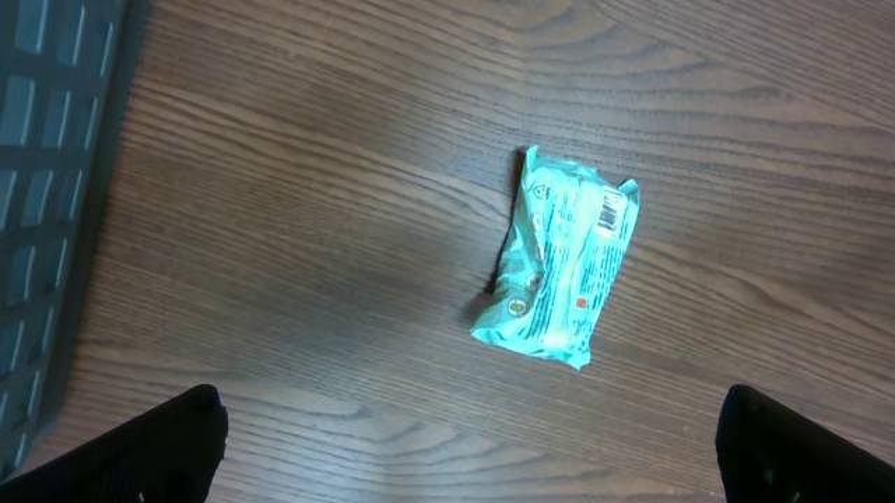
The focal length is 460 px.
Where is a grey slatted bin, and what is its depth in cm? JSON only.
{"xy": [70, 39], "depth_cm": 18.9}
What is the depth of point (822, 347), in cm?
32.5
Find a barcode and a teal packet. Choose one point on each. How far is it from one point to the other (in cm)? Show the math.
Barcode: at (613, 197), depth: about 27.4 cm
Teal packet: at (574, 211), depth: about 26.9 cm
Offset in the image plane: about 2.7 cm
Depth offset = 27.4 - 26.9 = 0.5 cm
Distance = sqrt(offset in the image plane^2 + depth offset^2) = sqrt(2.7^2 + 0.5^2) = 2.7 cm
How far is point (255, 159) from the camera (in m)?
0.275
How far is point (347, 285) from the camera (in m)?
0.290
